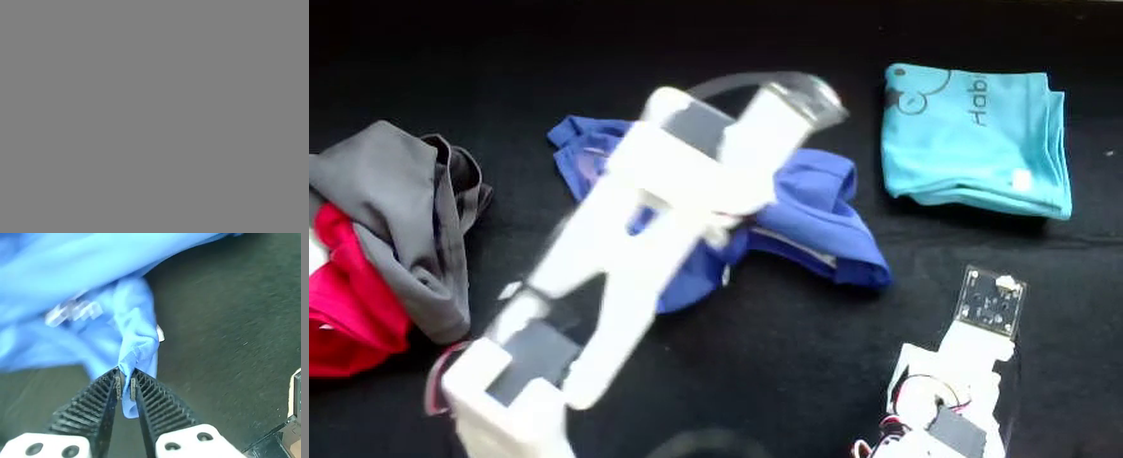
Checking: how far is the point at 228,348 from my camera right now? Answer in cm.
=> 20.8 centimetres.
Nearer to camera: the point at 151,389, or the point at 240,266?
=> The point at 151,389.
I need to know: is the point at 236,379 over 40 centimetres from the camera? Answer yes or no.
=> No.
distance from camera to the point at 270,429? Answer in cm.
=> 21.9 centimetres.
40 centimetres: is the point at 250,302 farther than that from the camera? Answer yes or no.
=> No.
